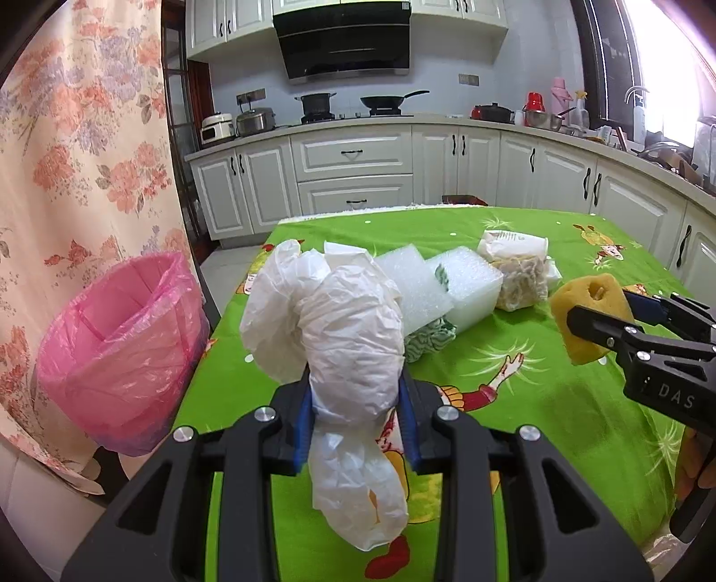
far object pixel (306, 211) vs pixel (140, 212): Pixel (306, 211)
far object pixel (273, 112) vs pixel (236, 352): Pixel (273, 112)
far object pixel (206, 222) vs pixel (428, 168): Pixel (206, 222)
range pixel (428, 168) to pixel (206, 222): 1.60 m
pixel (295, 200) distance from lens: 1.70 m
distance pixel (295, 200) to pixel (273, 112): 0.87 m
